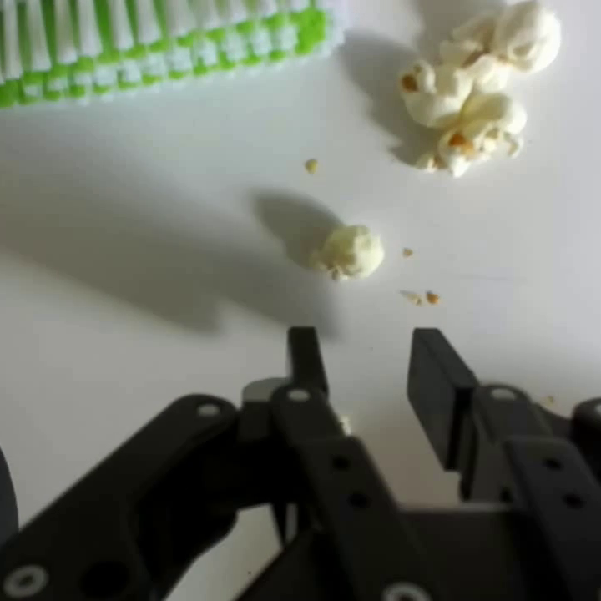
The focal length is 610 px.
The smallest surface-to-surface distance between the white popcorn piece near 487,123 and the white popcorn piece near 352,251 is 0.022 m.
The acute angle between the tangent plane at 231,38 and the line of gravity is 13°.
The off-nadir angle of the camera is 13°.
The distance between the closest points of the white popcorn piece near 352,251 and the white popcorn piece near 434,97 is 0.031 m.
